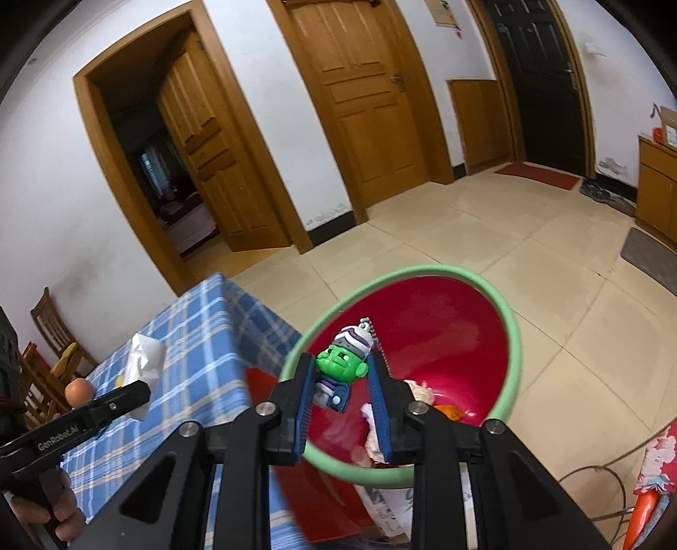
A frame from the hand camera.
Which sits closer to the camera, the red bin at x=444, y=338 or the small green-faced toy figure keychain at x=340, y=368, in this frame? Use a full sentence.
Answer:
Of the red bin at x=444, y=338 and the small green-faced toy figure keychain at x=340, y=368, the one in front from the camera's view is the small green-faced toy figure keychain.
Which of these two is further from the camera: the tiled floor at x=550, y=262, the surface at x=180, y=170? Use a full sentence.
Answer:
Between the tiled floor at x=550, y=262 and the surface at x=180, y=170, the greater distance from the camera belongs to the surface at x=180, y=170.
Along the viewing direction, how far away is the surface at x=250, y=115? Use a full sentence.
Answer:
Relative to the camera, the surface at x=250, y=115 sits at a depth of 1.17 m.
what depth is the surface at x=122, y=300 at
Tell me briefly.
Answer:
The scene depth at the surface at x=122, y=300 is 1.33 m.
From the camera, how far is the surface at x=216, y=111? Use a full sentence.
Answer:
From the lens, the surface at x=216, y=111 is about 1.30 m away.
